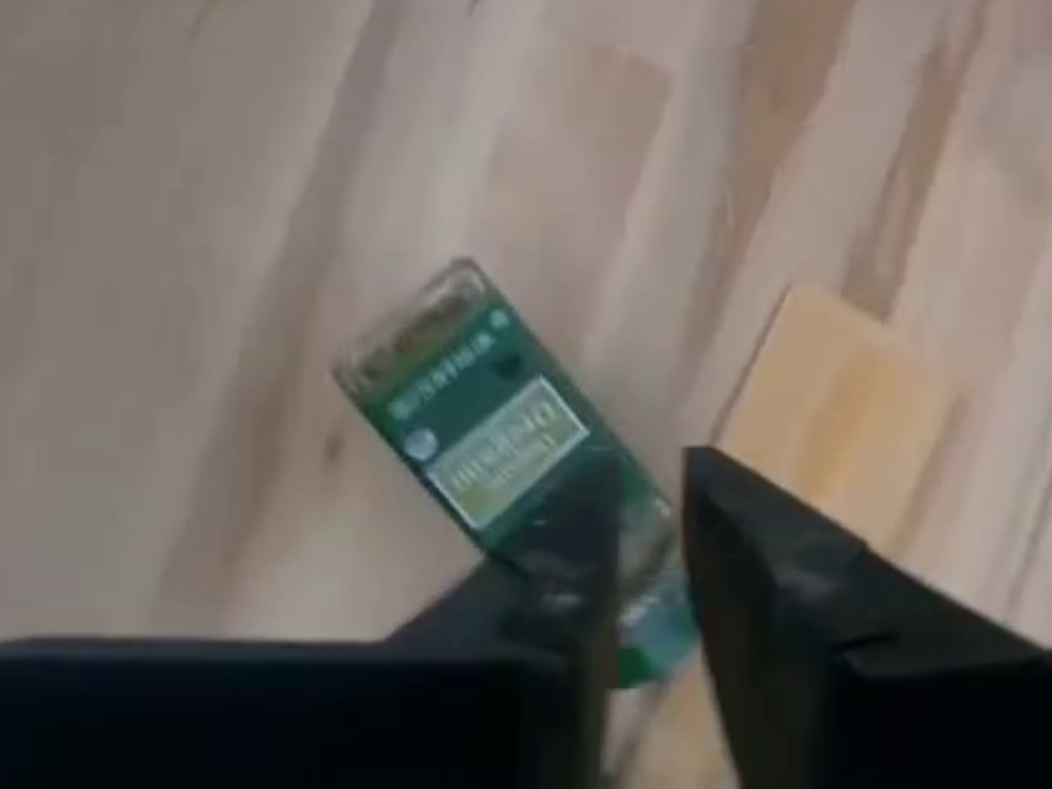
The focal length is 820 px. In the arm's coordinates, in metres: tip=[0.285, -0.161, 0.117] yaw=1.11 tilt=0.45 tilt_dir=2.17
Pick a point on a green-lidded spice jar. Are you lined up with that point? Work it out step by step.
Green-lidded spice jar: pixel (488, 418)
Spot straight below the gripper: (532, 442)
Error right in the image: about -0.010 m
Error up in the image: about 0.005 m
Image right, in the arm's axes = (cos(yaw), sin(yaw)) = (cos(1.11), sin(1.11)) = (0.445, 0.896)
Image up, in the arm's axes = (-sin(yaw), cos(yaw)) = (-0.896, 0.445)
Move = error right * image right + error up * image up = -0.010 * (0.445, 0.896) + 0.005 * (-0.896, 0.445) = (-0.009, -0.007) m
Goal = tip + move = (0.285, -0.161) + (-0.009, -0.007) = (0.276, -0.168) m
Length of the move = sqrt((-0.009)^2 + (-0.007)^2) = 0.011 m
Lined up (within 0.02 m)? 0.011 < 0.02, so yes
